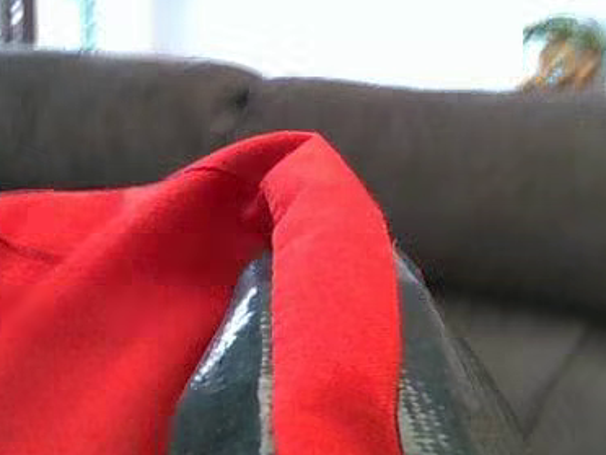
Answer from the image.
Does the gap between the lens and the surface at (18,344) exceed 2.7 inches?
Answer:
Yes
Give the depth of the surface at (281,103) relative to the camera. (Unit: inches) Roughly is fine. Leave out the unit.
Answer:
30
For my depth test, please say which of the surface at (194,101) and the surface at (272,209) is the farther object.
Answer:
surface at (194,101)
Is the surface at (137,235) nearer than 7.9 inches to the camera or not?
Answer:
Yes
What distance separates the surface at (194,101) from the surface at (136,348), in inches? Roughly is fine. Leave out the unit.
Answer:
29
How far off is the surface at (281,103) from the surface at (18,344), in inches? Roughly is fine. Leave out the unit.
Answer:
27
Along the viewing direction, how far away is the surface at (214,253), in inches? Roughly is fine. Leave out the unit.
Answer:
4
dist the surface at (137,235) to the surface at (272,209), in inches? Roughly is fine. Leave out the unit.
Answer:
1
